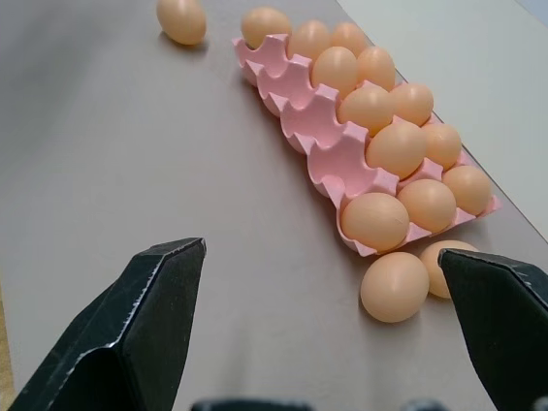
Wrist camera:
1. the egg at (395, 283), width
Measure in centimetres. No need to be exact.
4 cm
